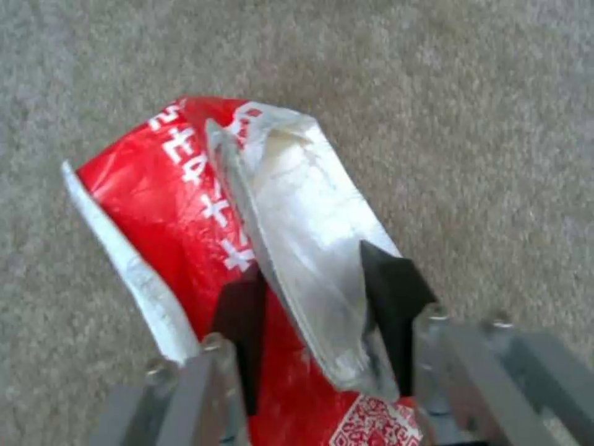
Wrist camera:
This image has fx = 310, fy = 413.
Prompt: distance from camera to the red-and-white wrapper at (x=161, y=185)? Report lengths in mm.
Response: 125 mm.

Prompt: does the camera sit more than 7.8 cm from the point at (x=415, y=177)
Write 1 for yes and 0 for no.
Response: 1

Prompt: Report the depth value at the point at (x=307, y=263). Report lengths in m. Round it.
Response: 0.11 m.

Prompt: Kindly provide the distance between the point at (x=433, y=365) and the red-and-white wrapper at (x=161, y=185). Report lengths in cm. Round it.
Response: 11 cm.

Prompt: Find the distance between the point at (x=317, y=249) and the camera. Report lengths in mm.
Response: 113 mm.

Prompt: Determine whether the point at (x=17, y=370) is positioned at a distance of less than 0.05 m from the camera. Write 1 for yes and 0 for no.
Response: 0

